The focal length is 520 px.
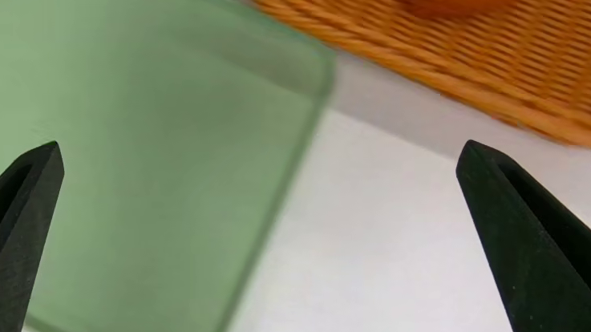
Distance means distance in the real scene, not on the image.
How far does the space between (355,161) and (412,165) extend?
0.040 m

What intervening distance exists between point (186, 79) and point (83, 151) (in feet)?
0.295

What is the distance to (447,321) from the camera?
36.4 cm

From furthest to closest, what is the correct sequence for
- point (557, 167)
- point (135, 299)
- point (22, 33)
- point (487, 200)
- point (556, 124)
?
point (557, 167) > point (22, 33) > point (135, 299) > point (556, 124) > point (487, 200)

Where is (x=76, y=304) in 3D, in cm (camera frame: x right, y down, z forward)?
(-14.8, 9.4, 33.3)

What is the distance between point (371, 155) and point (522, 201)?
278 mm

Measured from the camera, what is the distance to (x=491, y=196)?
111 millimetres

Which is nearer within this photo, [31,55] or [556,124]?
[556,124]

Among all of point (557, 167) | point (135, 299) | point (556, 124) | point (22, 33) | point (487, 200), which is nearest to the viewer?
point (487, 200)

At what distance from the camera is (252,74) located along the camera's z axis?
378mm

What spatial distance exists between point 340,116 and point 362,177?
4.6cm

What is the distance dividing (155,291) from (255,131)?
0.131 m

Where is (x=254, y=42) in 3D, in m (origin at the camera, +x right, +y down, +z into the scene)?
(-0.031, -0.090, 0.382)

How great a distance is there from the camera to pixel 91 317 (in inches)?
13.08

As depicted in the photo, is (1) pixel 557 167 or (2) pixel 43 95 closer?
(2) pixel 43 95

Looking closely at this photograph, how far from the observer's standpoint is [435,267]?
0.370 metres

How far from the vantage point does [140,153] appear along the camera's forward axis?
358 millimetres

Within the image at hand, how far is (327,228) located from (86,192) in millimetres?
170

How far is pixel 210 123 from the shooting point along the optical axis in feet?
1.206

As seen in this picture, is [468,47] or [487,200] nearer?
[487,200]

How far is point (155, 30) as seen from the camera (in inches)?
14.79

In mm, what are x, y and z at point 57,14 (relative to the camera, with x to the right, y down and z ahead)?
(-178, -114, 369)

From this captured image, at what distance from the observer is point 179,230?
0.351m
